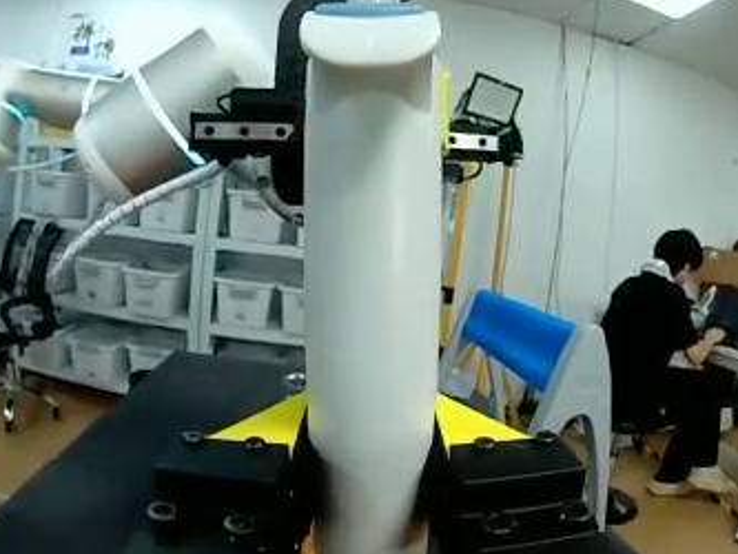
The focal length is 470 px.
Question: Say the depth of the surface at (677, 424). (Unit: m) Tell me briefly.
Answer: Close to 1.59m.

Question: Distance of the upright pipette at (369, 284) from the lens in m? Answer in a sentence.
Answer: It's roughly 0.07m from the lens.

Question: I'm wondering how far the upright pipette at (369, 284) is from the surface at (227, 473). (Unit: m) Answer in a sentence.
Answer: I get 0.04m.

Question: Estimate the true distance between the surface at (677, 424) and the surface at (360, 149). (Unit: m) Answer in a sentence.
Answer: The distance is about 2.10m.

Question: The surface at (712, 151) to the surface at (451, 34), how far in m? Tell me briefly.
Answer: About 2.32m apart.

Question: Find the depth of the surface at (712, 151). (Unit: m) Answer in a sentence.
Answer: It's about 2.89m away.

